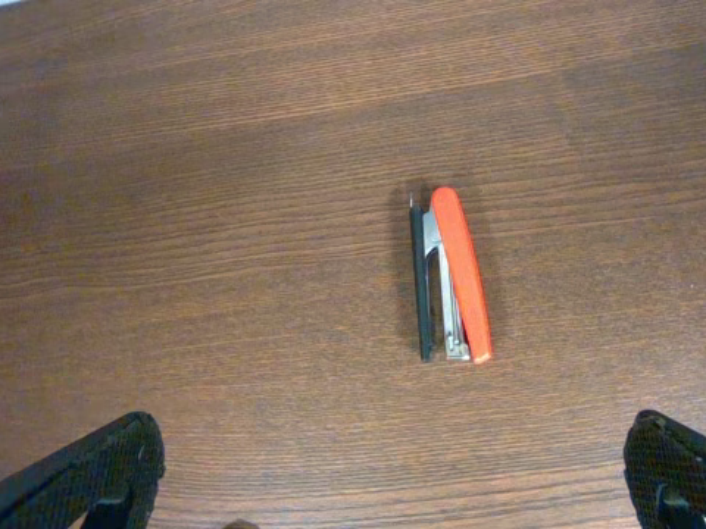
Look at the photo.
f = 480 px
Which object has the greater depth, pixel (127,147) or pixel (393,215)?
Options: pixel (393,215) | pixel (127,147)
pixel (127,147)
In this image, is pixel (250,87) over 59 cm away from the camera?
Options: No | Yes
No
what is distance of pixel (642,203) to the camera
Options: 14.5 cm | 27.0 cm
27.0 cm
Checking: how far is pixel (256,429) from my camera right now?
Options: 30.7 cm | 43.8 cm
30.7 cm
